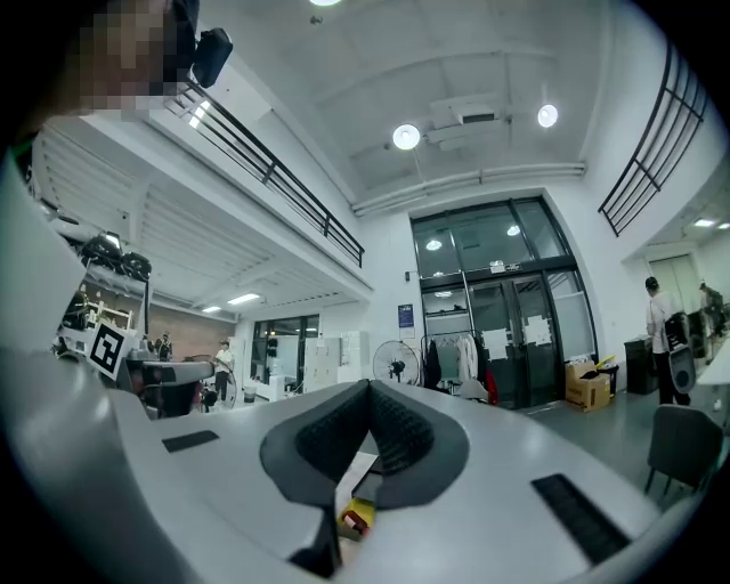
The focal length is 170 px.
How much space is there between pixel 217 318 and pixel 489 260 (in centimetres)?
876.4

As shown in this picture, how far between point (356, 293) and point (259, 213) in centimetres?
226.5

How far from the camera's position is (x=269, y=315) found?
5.410m

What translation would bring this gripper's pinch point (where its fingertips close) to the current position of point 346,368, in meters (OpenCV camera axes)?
(-0.443, 1.337, 3.094)

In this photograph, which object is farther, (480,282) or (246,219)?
(480,282)

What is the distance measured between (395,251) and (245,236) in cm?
320.1

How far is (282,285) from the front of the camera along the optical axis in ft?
12.002

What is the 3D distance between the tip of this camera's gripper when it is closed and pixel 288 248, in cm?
211.9

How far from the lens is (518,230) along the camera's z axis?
10.803 feet

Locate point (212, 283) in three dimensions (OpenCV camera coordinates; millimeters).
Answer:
(-3723, -333, 3285)

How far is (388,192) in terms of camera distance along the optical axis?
4605 mm

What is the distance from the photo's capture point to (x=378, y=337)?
359.0 centimetres

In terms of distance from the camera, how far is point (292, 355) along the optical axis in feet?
15.762

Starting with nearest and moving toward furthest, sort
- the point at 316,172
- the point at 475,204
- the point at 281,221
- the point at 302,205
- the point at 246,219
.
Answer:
1. the point at 246,219
2. the point at 281,221
3. the point at 302,205
4. the point at 316,172
5. the point at 475,204

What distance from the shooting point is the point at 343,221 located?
394.3cm

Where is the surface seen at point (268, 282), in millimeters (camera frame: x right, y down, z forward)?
(-2161, -324, 3402)

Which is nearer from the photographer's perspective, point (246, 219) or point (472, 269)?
point (246, 219)

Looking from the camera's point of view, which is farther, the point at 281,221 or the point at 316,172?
the point at 316,172

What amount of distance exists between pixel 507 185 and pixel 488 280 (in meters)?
2.663

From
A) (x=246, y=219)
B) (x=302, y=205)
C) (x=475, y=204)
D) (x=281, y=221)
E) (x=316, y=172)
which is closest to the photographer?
(x=246, y=219)

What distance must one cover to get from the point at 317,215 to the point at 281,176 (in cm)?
89.0

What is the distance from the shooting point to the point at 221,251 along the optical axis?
2208mm

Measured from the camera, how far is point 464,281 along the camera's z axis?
3.432 metres

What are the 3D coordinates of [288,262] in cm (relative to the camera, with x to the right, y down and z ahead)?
(-108.5, -46.0, 216.1)

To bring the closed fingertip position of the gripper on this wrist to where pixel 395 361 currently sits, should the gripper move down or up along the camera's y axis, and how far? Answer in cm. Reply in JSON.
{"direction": "down", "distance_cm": 96.0}

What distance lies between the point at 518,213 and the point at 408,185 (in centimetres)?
302.9

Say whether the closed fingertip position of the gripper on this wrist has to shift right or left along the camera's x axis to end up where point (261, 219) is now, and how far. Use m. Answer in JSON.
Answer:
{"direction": "left", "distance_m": 1.135}
